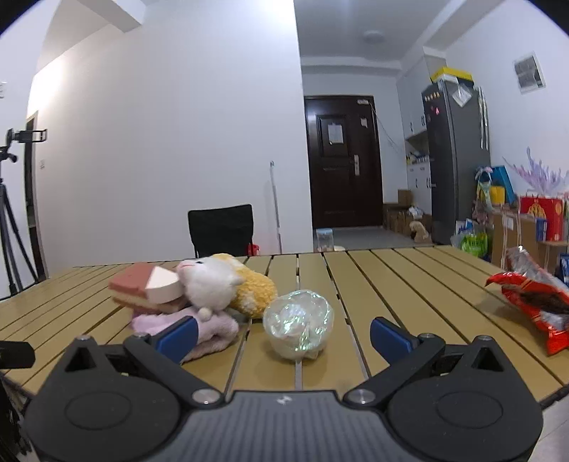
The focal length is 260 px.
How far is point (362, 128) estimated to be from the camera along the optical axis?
3719 millimetres

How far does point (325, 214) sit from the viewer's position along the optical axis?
13.352 feet

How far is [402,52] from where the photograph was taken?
2.755m

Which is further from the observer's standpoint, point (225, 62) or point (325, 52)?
point (325, 52)

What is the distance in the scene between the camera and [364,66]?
10.630 ft

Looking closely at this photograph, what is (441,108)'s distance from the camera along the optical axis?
2036mm

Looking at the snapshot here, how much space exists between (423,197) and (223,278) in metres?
3.797

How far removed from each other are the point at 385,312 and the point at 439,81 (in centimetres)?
286.7

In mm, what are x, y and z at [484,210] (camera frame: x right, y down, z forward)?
(1843, -435, 1927)

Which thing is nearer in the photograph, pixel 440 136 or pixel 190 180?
pixel 190 180

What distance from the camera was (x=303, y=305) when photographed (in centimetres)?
22.8

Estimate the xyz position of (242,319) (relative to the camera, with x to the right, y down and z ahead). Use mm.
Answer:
(-57, 81, 334)

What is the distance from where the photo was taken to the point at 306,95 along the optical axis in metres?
3.655

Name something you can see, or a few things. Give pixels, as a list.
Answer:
- crumpled clear plastic ball [299, 325]
- red snack wrapper [533, 301]

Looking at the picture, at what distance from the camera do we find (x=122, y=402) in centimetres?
4.7

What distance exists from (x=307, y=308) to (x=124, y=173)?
2.191 meters

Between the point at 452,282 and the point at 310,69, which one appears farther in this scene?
the point at 310,69

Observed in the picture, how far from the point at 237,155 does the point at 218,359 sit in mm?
1726
